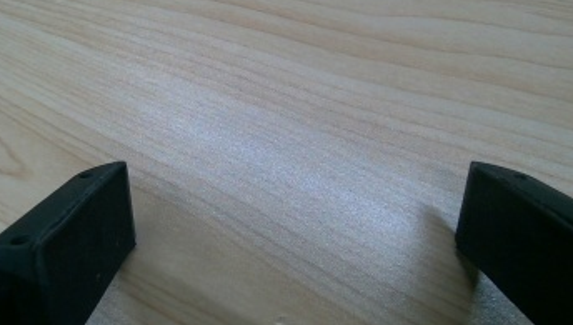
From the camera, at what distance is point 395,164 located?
0.11m

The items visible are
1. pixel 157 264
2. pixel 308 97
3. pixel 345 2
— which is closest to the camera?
pixel 157 264

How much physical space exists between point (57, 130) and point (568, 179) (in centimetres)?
15.8

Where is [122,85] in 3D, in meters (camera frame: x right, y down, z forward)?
(-0.056, -0.026, 0.119)

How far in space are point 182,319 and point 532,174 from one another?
10.8 centimetres

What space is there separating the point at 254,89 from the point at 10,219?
0.271 ft

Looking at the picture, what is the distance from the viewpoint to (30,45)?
0.12 meters

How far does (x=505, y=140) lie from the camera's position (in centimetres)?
11.8

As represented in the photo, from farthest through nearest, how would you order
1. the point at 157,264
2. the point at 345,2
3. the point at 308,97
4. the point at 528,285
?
the point at 345,2
the point at 308,97
the point at 157,264
the point at 528,285

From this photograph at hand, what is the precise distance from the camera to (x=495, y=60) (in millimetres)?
133

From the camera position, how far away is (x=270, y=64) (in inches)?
4.98

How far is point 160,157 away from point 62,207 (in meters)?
0.05

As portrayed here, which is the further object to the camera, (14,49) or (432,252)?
(14,49)

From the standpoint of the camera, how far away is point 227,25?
0.13 meters

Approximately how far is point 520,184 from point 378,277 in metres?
0.04

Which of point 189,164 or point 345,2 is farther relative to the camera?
point 345,2

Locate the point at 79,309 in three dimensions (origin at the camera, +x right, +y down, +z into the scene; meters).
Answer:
(-0.037, 0.026, 0.062)

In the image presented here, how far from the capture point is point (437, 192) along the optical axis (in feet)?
0.36

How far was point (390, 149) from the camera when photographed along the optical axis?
11.4 cm

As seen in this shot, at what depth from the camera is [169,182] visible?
0.10 meters

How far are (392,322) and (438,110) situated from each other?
0.223 feet

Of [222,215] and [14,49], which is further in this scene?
[14,49]

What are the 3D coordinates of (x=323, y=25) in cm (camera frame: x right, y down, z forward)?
(1.4, -5.2, 13.6)
